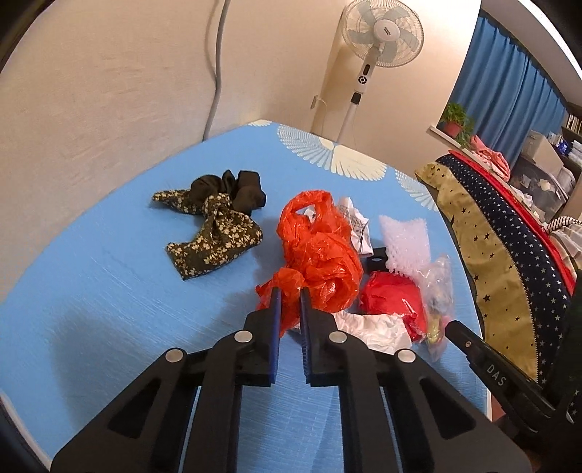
Looking through the camera, the blue tabletop at 109,291 is about 12.5 centimetres away.
The estimated depth of the floral cloth at 214,232 from the camera is 17.6 centimetres.
Looking through the camera, the orange plastic bag at 319,251 is about 15.1 centimetres away.
Point 333,155 is at a depth of 44.3 centimetres.
The camera is separated from point 432,172 by 89.5 centimetres.
The camera's distance to point 447,213 comes out to 69.4 centimetres.
Along the camera's viewing axis, point 199,73 is 22.3 centimetres out.
